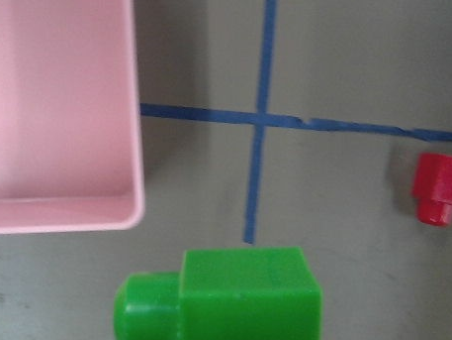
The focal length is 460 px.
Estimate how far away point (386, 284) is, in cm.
40.8
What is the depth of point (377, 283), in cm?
40.8
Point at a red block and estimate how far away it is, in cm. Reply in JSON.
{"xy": [444, 178], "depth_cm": 36.6}
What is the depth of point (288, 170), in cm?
39.0
